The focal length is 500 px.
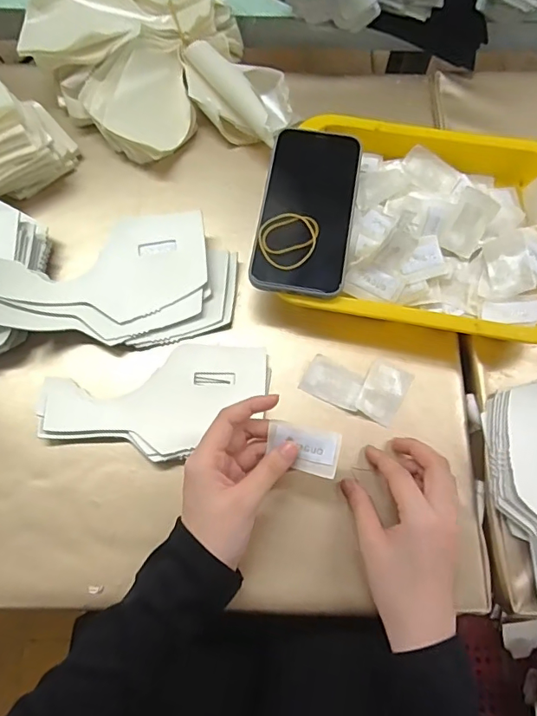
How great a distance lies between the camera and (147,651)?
0.329m

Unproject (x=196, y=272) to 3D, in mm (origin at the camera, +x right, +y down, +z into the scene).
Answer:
(-64, -76, 440)

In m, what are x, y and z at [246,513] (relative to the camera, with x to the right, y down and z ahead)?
(-0.015, 0.108, 0.344)

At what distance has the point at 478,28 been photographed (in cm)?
50.2

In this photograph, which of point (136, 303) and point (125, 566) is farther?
point (136, 303)

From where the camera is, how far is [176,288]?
43.9 centimetres

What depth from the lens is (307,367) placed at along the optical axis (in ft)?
1.418

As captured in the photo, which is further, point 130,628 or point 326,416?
point 326,416

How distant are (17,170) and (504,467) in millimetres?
485

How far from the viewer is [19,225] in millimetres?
422

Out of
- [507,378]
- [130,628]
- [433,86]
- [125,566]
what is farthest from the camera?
[433,86]

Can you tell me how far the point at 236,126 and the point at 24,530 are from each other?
0.407 m

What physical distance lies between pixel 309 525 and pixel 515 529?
0.532 ft

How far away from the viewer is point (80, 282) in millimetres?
434

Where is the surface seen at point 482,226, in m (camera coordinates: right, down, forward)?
(0.191, -0.117, 0.441)

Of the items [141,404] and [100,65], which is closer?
[141,404]

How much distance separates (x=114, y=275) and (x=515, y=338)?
0.343 m

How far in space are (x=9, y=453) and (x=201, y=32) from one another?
0.421m

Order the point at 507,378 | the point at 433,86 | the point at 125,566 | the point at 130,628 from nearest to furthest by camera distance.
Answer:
the point at 130,628 < the point at 125,566 < the point at 507,378 < the point at 433,86

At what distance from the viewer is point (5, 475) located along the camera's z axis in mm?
406

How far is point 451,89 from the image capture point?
521mm

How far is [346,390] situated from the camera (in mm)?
428

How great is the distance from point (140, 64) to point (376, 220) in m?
0.274
